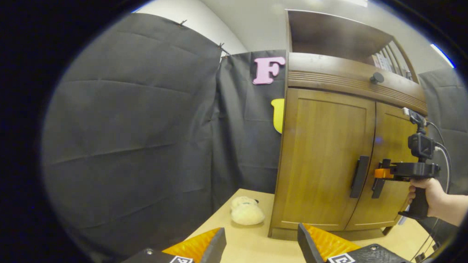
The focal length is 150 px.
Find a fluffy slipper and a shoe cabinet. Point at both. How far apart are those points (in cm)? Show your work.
Fluffy slipper: at (246, 212), depth ≈ 57.0 cm
Shoe cabinet: at (331, 160), depth ≈ 38.5 cm
Offset in the image plane ≈ 35.8 cm
Depth offset = 57.0 − 38.5 = 18.5 cm
Distance = √(offset in the image plane² + depth offset²) = √(35.8² + 18.5²) = 40.3 cm
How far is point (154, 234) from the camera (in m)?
0.627
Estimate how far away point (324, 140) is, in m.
0.381
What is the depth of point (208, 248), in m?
0.094
